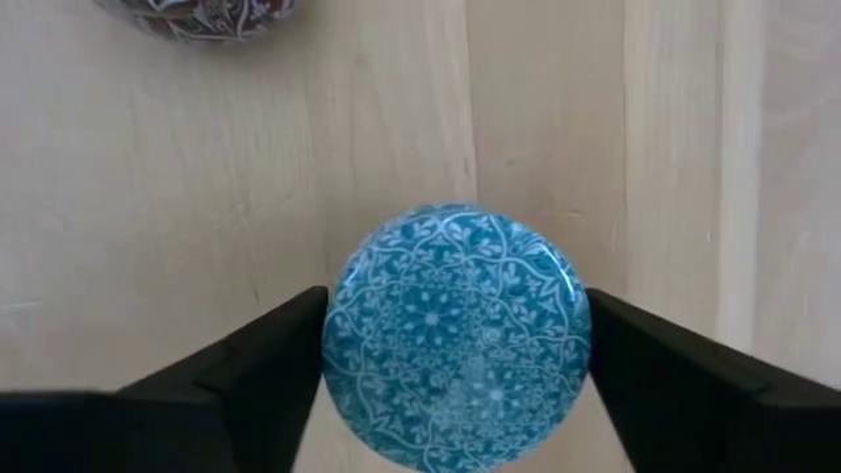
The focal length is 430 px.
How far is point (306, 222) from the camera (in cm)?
12.3
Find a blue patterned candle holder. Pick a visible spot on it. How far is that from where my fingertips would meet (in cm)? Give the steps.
Where the fingertips would meet: at (460, 307), depth ≈ 10.9 cm
Blue patterned candle holder: at (456, 348), depth ≈ 8.9 cm
Ahead = object depth − fingertip depth = 8.9 − 10.9 = -2.0 cm
Right of the fingertips ≈ -0.3 cm
Down from the fingertips ≈ 0.5 cm
Total distance = √(ahead² + right² + down²) = √((-2.0)² + (-0.3)² + 0.5²) = 2.1 cm
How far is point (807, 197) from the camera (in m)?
0.141
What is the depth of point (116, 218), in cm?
11.7
